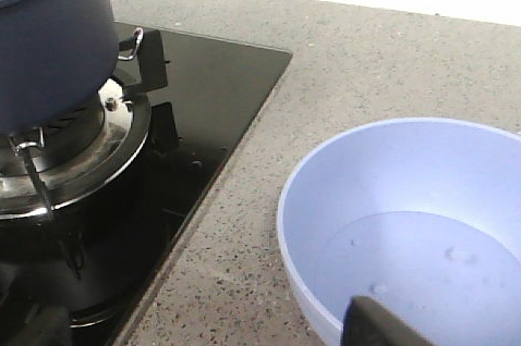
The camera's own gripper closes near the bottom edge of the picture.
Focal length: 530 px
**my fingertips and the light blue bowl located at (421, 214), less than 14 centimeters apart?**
No

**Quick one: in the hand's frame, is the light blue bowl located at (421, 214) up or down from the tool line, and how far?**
Down by 5.0 centimeters

